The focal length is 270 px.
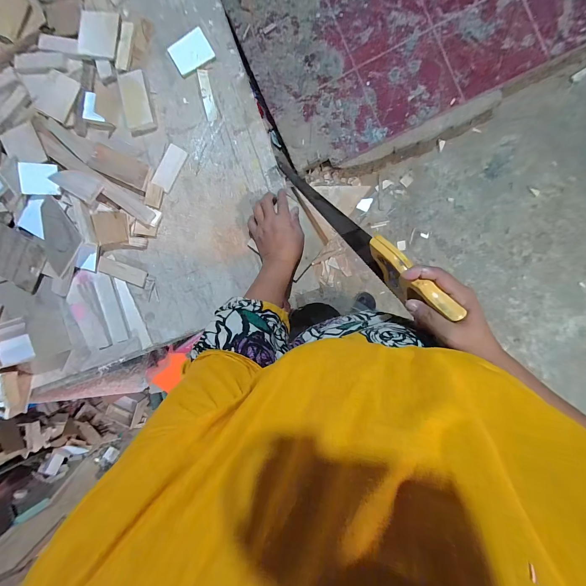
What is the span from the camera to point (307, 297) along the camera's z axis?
4.123 feet

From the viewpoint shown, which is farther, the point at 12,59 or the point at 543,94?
the point at 543,94

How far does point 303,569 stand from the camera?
12.9 centimetres

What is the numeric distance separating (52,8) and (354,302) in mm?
1161

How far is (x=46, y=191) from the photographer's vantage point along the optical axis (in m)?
0.531

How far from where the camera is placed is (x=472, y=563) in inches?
4.97

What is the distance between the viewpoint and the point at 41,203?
0.544 meters

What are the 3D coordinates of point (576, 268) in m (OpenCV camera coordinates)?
(1.105, -0.094, 1.065)

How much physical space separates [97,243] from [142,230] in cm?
9.5

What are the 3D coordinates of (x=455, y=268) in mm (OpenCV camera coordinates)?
(681, -101, 1145)

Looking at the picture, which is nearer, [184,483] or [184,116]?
[184,483]

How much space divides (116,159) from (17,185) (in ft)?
0.633

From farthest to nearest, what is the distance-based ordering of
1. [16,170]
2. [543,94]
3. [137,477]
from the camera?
[543,94], [16,170], [137,477]

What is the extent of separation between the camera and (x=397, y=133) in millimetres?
1027

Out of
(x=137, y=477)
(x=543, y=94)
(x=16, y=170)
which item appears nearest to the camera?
(x=137, y=477)

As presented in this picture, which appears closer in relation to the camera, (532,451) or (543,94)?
(532,451)

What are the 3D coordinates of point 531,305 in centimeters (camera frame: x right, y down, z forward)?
(97.4, 5.2, 111.8)

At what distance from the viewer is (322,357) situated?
26.3 centimetres

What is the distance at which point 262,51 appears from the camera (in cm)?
106.4

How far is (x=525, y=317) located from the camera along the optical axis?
113.0cm

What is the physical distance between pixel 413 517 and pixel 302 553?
60 mm

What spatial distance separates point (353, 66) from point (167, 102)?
82.9cm

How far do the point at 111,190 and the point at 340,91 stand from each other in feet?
3.035
